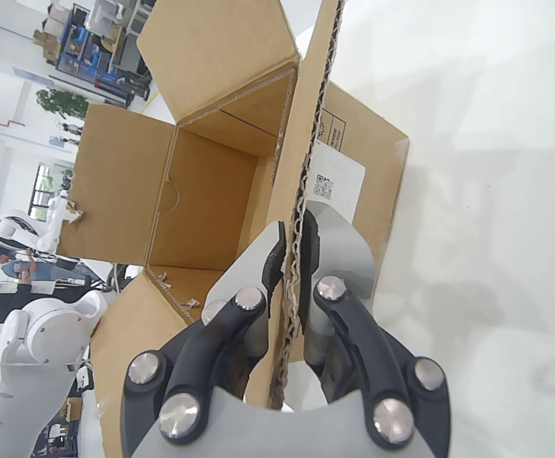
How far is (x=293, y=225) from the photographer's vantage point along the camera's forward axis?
115mm

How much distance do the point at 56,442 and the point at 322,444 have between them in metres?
6.096

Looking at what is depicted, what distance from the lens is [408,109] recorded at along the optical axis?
0.296m

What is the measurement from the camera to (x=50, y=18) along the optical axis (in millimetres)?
4300

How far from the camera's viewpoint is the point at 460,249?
0.780ft

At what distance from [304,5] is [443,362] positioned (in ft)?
6.563

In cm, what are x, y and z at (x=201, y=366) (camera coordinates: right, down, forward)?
(-1.9, 3.3, 6.9)

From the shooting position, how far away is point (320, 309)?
0.273 feet

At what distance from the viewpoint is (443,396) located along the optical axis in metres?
0.062

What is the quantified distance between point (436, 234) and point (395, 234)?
0.043 meters

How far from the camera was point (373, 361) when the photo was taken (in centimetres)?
6.6

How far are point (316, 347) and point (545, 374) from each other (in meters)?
0.211

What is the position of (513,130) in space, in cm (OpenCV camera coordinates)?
(19.5, -8.2, 21.4)

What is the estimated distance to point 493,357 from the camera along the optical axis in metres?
0.206

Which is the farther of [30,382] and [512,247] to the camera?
[30,382]

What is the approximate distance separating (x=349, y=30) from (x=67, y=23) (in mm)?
6129

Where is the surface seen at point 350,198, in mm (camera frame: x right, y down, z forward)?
(58, -25, 232)

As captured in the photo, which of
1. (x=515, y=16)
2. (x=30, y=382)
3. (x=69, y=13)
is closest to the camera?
(x=515, y=16)

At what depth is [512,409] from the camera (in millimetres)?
190

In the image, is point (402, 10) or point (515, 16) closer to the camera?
point (515, 16)

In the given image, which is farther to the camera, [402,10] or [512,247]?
[402,10]

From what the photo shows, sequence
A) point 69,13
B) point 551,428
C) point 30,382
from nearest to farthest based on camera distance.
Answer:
point 551,428, point 30,382, point 69,13

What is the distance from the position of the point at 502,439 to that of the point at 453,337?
79 millimetres
